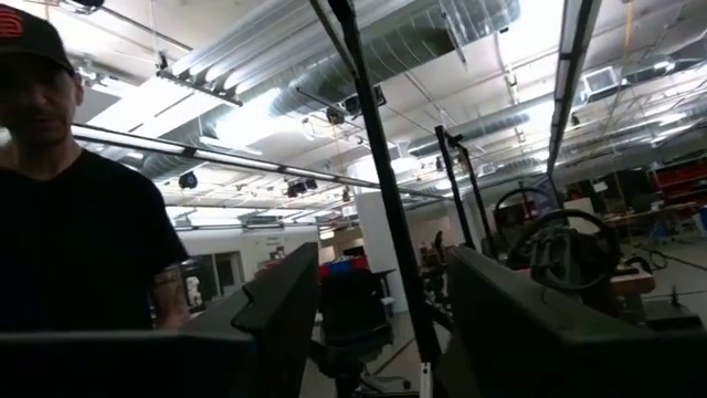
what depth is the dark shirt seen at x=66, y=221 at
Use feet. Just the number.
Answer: 2.3
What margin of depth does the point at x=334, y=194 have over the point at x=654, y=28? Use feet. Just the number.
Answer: 6.4
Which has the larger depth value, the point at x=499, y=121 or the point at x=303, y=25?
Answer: point at x=499, y=121
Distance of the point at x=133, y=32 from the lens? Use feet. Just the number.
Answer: 8.6
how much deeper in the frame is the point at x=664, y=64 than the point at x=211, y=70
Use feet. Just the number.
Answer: 5.7
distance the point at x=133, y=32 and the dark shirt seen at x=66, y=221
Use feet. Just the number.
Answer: 8.3
